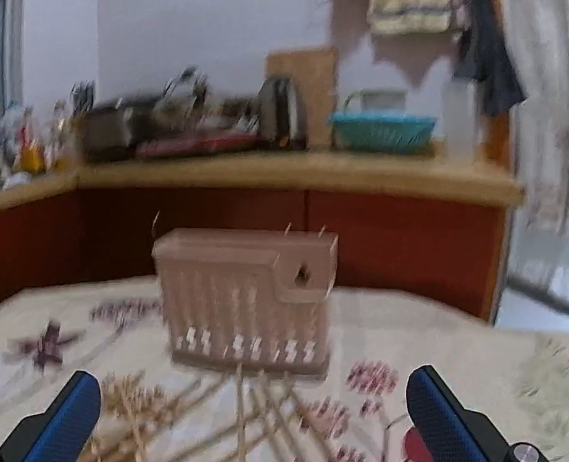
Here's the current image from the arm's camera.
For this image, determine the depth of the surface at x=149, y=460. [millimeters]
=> Around 261 mm
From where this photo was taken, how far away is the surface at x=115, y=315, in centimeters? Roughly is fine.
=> Around 53 cm
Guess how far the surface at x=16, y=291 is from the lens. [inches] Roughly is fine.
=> Around 32 in
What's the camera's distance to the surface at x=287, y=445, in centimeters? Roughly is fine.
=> Around 29 cm
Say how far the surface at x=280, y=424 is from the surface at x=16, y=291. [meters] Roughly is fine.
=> Around 0.87 m
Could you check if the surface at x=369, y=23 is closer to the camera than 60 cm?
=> No
